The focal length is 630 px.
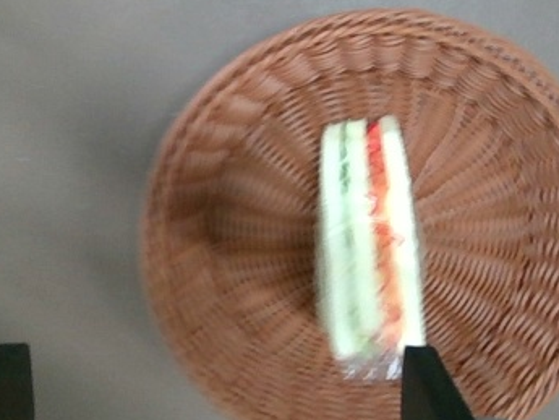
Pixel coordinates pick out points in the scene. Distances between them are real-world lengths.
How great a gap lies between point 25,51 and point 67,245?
140 mm

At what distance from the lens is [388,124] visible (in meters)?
0.394

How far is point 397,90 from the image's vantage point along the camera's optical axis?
16.26 inches

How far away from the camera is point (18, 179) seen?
0.442 meters

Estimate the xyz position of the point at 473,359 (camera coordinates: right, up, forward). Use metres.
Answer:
(0.135, -0.102, 0.448)

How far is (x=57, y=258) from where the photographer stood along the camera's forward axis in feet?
1.492

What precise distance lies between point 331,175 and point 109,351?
21.8 cm

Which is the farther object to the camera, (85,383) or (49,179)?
(85,383)

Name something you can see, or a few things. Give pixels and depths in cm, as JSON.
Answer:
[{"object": "sandwich", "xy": [370, 244], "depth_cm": 35.2}]

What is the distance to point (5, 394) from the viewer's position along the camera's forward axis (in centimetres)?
13.7

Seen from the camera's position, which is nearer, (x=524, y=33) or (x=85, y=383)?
(x=524, y=33)

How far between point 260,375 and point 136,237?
12.9cm

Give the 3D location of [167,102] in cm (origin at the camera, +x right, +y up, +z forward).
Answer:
(-7.7, 7.4, 42.8)

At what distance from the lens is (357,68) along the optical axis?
405 millimetres

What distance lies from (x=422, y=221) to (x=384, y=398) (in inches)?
4.97

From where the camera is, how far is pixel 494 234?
0.431 m

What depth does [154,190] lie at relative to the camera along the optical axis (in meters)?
0.387
